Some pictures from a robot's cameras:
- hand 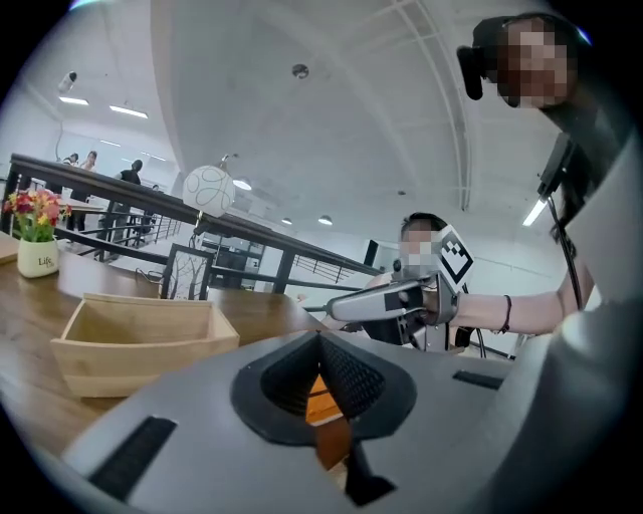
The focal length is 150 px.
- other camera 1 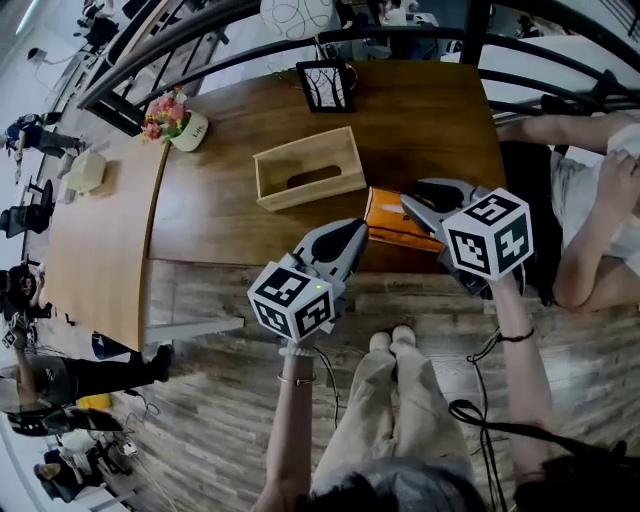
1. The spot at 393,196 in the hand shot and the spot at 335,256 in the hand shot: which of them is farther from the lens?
spot at 393,196 in the hand shot
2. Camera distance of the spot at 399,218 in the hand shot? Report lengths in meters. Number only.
4.5
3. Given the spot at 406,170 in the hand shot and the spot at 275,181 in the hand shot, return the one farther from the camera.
spot at 275,181 in the hand shot
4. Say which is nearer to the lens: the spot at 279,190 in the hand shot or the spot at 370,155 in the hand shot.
spot at 370,155 in the hand shot
